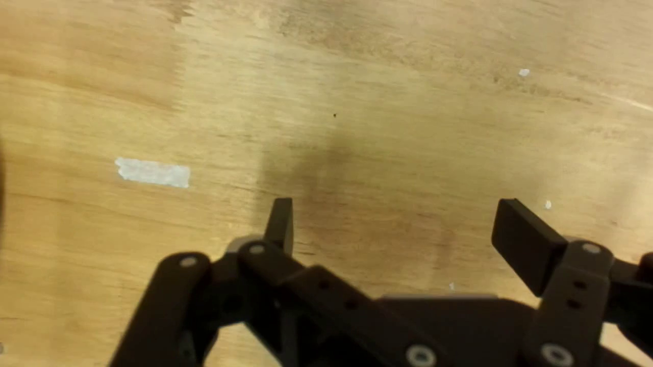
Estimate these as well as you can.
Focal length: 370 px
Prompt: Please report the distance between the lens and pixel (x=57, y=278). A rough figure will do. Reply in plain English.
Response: Approximately 23 centimetres.

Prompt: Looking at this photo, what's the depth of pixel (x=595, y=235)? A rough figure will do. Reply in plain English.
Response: 22 centimetres.

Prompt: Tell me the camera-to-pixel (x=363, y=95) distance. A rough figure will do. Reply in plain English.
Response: Depth: 20 centimetres.

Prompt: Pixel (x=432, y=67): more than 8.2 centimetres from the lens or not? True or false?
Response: True.

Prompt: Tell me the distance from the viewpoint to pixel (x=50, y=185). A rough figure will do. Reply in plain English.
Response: Close to 21 centimetres.

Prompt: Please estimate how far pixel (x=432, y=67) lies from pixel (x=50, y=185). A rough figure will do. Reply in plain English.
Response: approx 22 centimetres

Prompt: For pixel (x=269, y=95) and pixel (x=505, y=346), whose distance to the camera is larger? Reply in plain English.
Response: Pixel (x=269, y=95) sits farther back.

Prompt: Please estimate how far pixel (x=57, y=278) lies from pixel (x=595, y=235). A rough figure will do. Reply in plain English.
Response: 33 centimetres or so.

